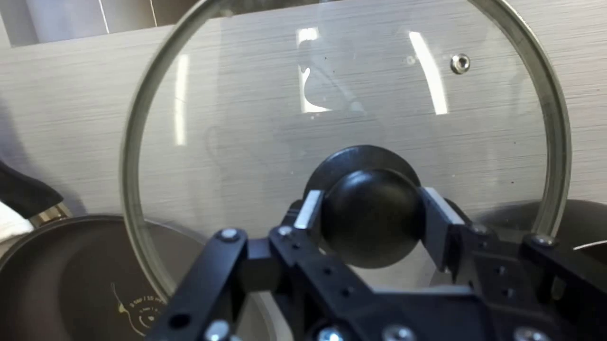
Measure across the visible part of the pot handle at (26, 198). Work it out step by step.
Physical span ≈ 3.7 cm
Edges: (16, 212), (40, 181)
Span in pixels = √((40 − 16)² + (212 − 181)²) = 39 px
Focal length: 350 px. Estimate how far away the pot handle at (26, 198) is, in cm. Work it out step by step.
Depth = focal length × physical span / span in pixels = 350 × 3.7 / 39 = 33.2 cm
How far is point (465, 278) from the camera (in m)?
0.107
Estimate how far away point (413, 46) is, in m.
0.323
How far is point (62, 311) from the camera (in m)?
0.407
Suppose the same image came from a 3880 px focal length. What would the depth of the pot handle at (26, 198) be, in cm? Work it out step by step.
Depth = focal length × physical span / span in pixels = 3880 × 3.7 / 39 = 368.1 cm
